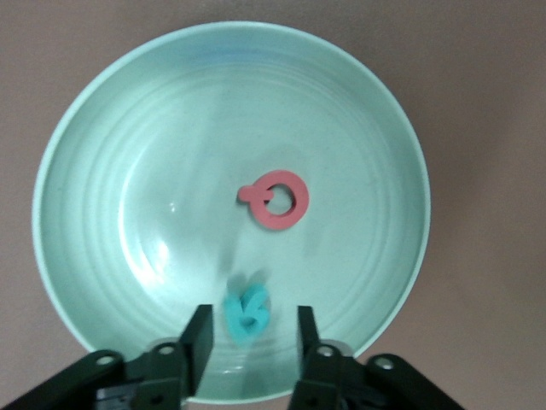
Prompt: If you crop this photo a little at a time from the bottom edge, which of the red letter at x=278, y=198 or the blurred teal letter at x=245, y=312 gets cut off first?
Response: The blurred teal letter.

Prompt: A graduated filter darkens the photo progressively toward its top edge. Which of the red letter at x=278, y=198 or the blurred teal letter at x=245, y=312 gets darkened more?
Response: The red letter.

